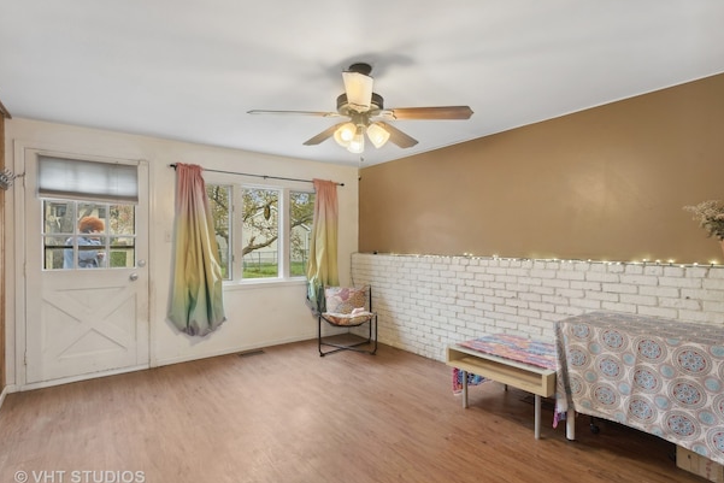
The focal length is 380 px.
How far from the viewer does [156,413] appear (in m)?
2.85

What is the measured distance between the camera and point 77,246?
355cm

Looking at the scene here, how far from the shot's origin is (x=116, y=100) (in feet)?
9.44

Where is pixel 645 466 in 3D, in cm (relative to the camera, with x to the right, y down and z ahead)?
(164, 131, 219)

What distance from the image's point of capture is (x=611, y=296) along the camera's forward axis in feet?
9.31

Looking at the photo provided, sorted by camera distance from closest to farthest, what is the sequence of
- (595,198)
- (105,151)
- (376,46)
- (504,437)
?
(376,46) → (504,437) → (595,198) → (105,151)

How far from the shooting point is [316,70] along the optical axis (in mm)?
2383

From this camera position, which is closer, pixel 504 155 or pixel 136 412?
pixel 136 412

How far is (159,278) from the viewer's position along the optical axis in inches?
155

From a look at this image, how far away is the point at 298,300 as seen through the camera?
4925mm

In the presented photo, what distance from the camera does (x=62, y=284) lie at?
11.4ft

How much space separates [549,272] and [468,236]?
3.19ft

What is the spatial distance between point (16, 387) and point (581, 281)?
4.85 metres

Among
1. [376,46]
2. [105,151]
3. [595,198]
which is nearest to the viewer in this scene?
[376,46]

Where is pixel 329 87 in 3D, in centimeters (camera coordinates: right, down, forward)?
(-23, -107, 265)

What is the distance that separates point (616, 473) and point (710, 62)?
2496 millimetres

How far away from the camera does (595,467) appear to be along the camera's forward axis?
7.16 feet

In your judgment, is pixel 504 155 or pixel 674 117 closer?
pixel 674 117

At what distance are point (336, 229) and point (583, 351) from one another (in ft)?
11.0

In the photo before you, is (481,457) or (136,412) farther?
(136,412)

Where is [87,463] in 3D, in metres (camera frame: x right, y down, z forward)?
(-1.63, 1.32, 2.22)

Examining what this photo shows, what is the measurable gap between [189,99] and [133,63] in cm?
58

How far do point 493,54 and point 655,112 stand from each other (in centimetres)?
145
